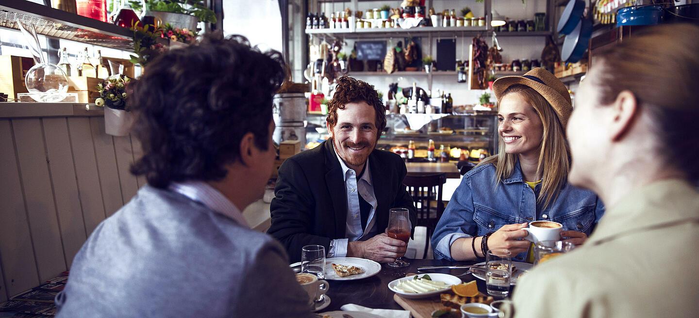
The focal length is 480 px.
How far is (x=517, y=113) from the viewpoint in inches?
83.4

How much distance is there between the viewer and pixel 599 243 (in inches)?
29.2

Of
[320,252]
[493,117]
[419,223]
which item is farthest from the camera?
[493,117]

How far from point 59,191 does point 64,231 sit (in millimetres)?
199

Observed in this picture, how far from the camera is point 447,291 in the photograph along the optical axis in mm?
1521

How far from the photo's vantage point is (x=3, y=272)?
6.36 ft

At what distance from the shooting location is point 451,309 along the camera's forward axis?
139cm

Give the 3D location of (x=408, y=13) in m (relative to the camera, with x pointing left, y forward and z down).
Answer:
(-0.87, 7.09, -2.13)

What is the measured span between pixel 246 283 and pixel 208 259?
8 cm

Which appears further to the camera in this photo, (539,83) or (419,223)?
(419,223)

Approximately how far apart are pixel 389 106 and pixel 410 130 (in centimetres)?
102

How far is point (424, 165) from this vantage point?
5.27m

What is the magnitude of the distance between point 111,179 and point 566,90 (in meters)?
2.42

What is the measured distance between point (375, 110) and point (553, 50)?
684 cm

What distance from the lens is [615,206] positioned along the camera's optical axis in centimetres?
77

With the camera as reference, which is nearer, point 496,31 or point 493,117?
point 493,117

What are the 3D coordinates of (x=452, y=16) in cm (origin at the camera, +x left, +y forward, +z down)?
(-156, 738, -217)

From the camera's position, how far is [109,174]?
271 cm

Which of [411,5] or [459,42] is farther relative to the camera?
[459,42]

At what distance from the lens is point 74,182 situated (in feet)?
7.85

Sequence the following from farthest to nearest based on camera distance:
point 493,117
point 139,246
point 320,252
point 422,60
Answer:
point 422,60 > point 493,117 > point 320,252 > point 139,246

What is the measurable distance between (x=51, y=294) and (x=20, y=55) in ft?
5.15

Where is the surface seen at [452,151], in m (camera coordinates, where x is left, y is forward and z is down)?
(-1.29, 6.06, -0.10)
